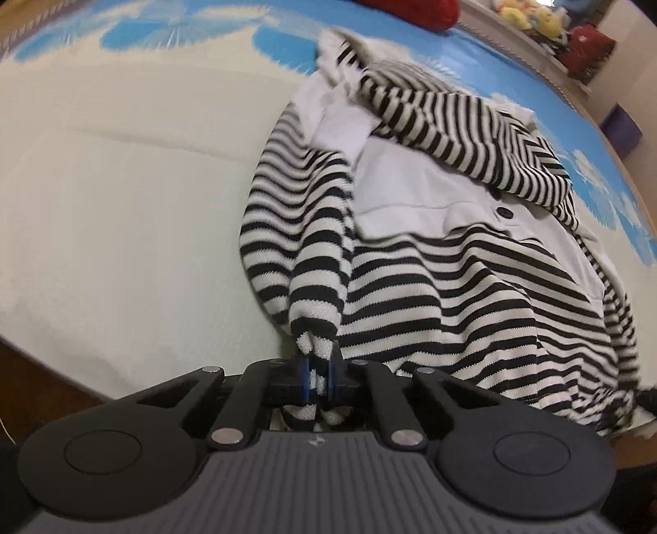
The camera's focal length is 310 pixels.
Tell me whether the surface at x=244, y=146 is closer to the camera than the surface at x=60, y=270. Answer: no
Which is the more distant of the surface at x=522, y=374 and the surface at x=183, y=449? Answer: the surface at x=522, y=374
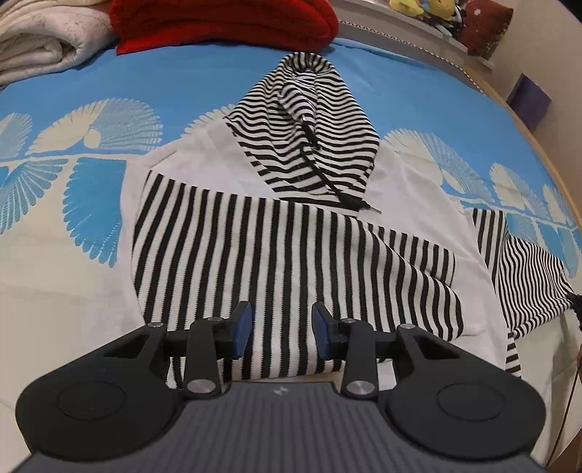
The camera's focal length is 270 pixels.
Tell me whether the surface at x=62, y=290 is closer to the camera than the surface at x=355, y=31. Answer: yes
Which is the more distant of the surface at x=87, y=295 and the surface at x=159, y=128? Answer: the surface at x=159, y=128
